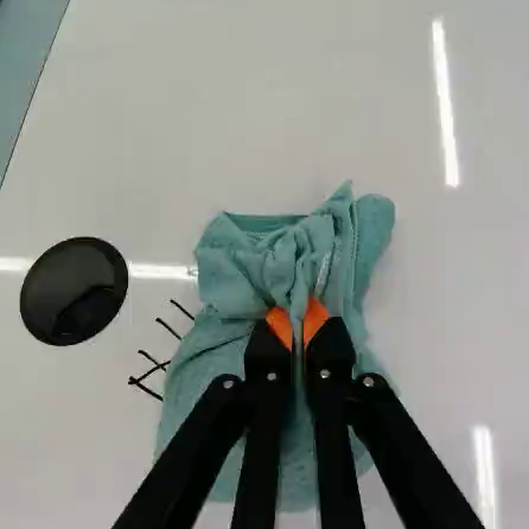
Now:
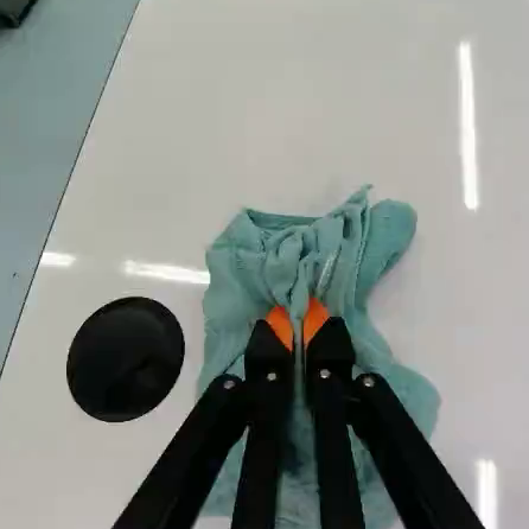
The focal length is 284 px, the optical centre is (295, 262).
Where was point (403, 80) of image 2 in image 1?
[329, 29]
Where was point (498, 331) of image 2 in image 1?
[414, 239]
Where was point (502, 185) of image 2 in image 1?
[419, 115]
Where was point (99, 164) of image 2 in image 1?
[47, 124]
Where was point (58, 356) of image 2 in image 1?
[18, 294]
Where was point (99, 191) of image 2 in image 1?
[48, 148]
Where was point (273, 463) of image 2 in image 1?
on the gripper
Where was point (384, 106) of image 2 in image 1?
[312, 53]
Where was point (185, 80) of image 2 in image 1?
[125, 43]
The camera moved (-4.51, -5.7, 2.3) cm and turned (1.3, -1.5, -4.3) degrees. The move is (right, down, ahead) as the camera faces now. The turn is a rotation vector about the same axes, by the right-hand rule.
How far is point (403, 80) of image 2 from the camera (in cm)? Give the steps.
Match in image 1: (329, 29)
Lens distortion: small
With the camera's turn undone = (329, 29) rotated by (-1.3, 1.5, 4.3) degrees = (353, 42)
Parallax in x = 353 − 403 = -50 px
Pixels from centre = 353 − 295 = 58 px
Depth = (focal length × move right − pixels from centre × move ahead) ÷ parallax = (284 × (-4.51) − 58 × 2.3) ÷ (-50) = (-1280.84 − 133.4) ÷ (-50) = -1414.24 ÷ (-50) = 28.3 cm
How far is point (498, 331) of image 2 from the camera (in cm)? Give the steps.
Match in image 1: (414, 239)
Lens distortion: small
With the camera's turn undone = (414, 239) rotated by (-1.3, 1.5, 4.3) degrees = (424, 255)
Parallax in y = 255 − 331 = -76 px
Pixels from centre = 255 − 262 = -7 px
Depth = (focal length × move down − pixels from centre × move ahead) ÷ parallax = (284 × (-5.7) − (-7) × 2.3) ÷ (-76) = (-1618.8 − (-16.1)) ÷ (-76) = -1602.7 ÷ (-76) = 21.1 cm
